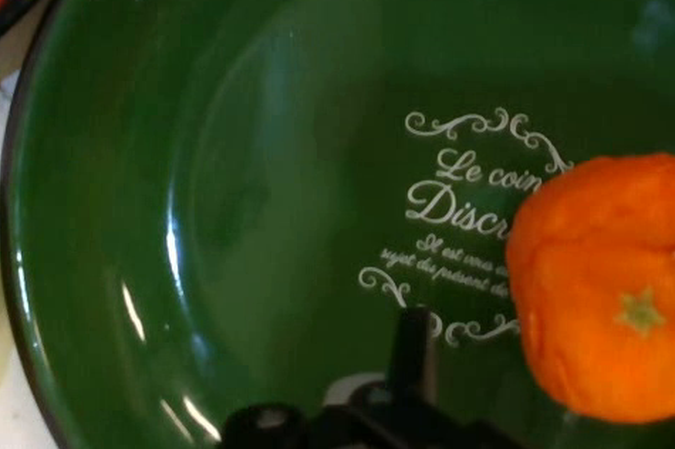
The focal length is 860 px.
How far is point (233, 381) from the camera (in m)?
0.24
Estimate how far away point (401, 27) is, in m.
0.23
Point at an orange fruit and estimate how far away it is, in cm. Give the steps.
Pixel: (638, 287)
Edge pixels: (608, 157), (667, 419)
Span in pixels = sqrt((667 - 608)**2 + (419 - 157)**2) = 269 px
Physical span ~ 6.0 cm
Depth = focal length * physical span / span in pixels = 860 * 6.0 / 269 = 19.2 cm
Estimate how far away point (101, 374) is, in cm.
22.9
